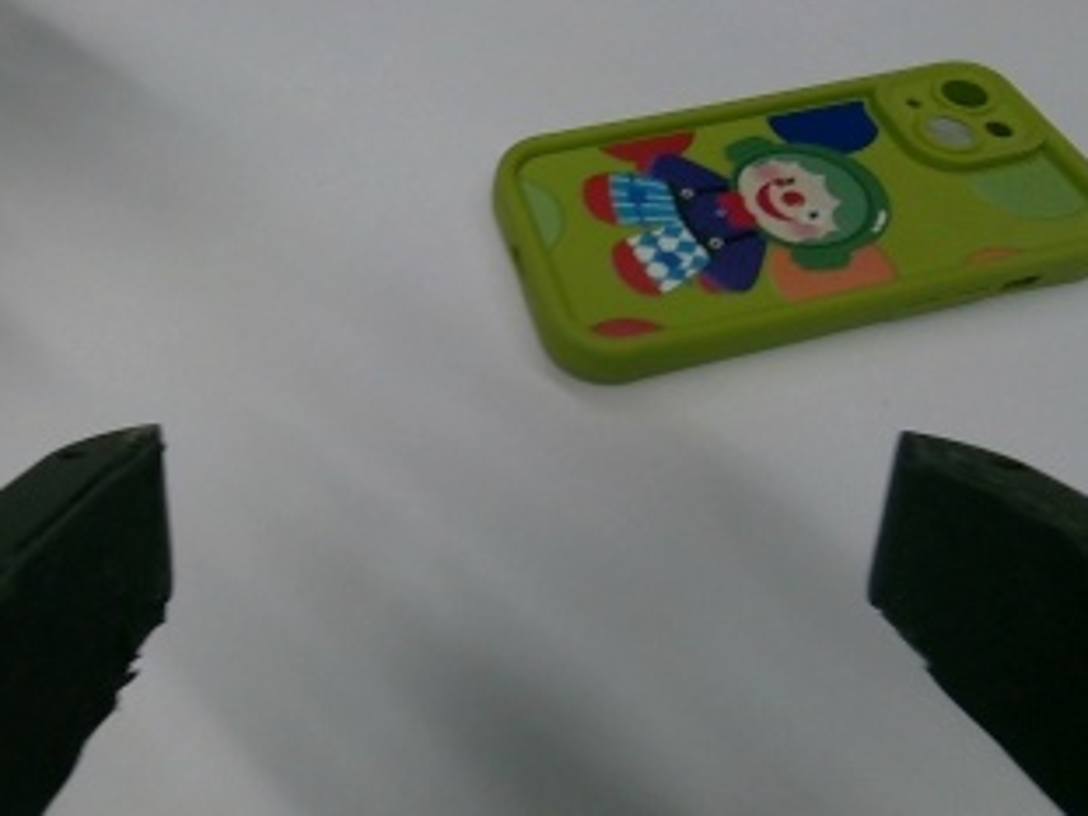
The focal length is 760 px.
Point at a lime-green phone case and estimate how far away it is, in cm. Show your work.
Location: (736, 229)
Edges: (518, 273), (1075, 147)
Apparent span = sqrt((1075 - 518)^2 + (273 - 147)^2) = 571 px
True span: about 15.1 cm
Distance = focal length * true span / apparent span = 760 * 15.1 / 571 = 20.1 cm
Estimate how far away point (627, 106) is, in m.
0.230
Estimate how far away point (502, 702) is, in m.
0.143
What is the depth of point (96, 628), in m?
0.074
